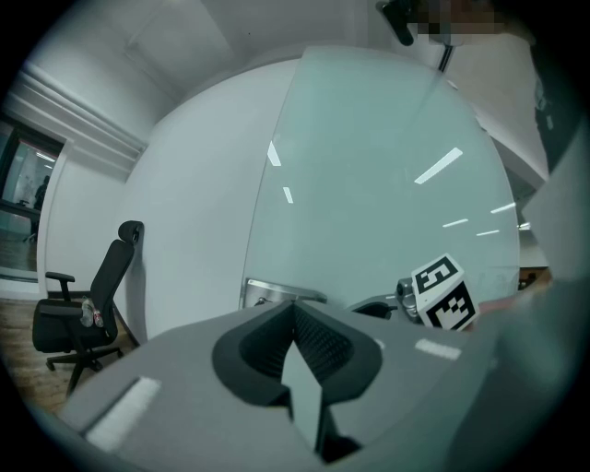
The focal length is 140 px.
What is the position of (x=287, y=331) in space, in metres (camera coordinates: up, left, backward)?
(-0.075, 0.005, -0.093)

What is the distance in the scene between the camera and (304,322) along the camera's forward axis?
0.286 ft

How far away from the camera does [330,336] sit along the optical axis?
62 mm

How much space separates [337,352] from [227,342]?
5.4 cm

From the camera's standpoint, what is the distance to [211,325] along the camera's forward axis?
0.199 ft

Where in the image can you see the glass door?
(369,184)

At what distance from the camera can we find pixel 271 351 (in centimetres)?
7.3

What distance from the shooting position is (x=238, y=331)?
6.0cm

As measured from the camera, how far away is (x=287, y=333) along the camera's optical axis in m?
0.09

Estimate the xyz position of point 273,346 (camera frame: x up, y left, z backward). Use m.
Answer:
(-0.074, 0.014, -0.076)

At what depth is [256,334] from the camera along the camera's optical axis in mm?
65

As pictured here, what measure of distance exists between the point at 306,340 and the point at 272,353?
0.082 feet

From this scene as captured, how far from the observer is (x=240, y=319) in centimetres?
7.3

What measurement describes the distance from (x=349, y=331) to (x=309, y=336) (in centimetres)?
3.7
